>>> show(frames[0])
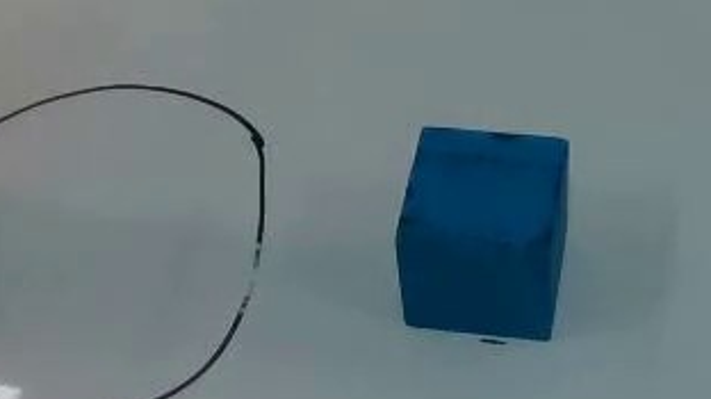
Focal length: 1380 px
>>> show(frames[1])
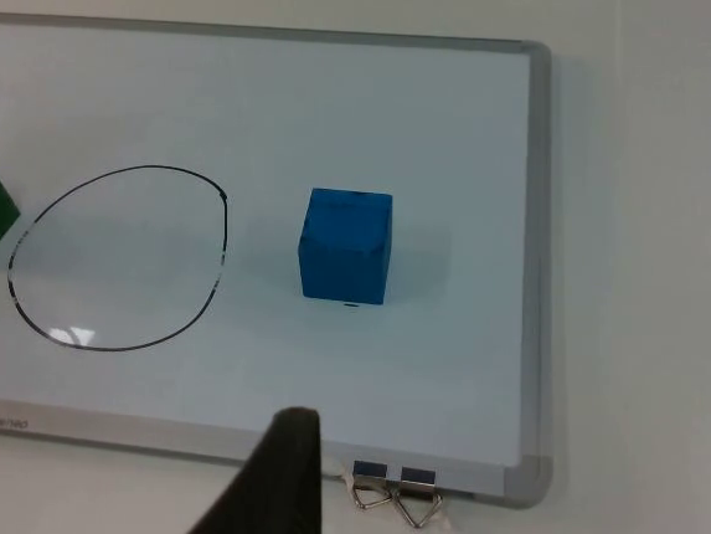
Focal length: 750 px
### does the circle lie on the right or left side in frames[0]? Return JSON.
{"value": "left"}

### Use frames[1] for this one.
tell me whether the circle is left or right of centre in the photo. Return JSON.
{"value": "left"}

